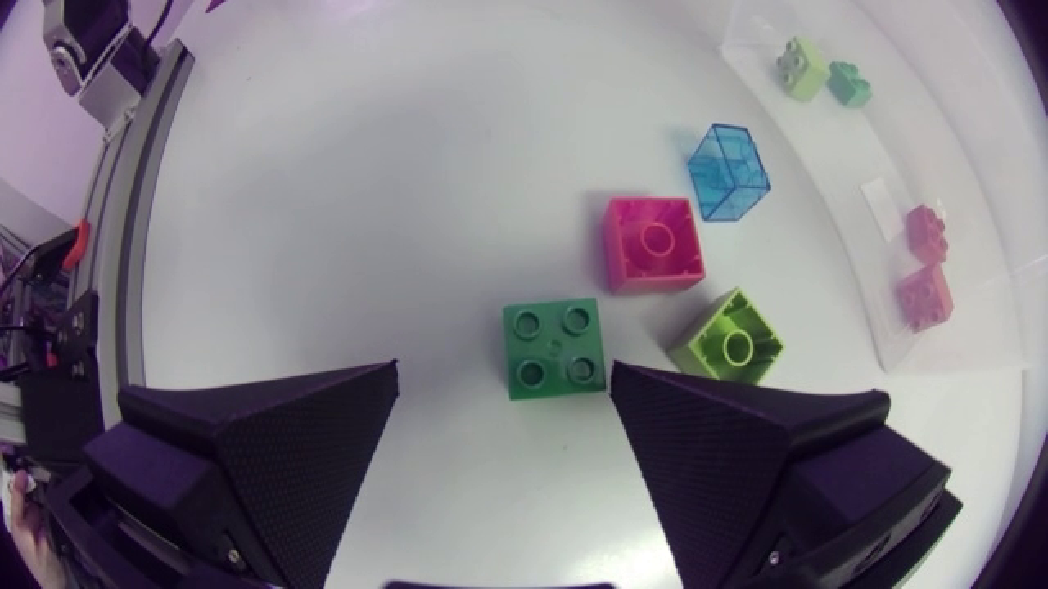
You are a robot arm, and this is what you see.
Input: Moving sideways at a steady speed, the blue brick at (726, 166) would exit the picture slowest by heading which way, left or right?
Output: left
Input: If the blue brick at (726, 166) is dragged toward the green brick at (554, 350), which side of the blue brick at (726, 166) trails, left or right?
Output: right
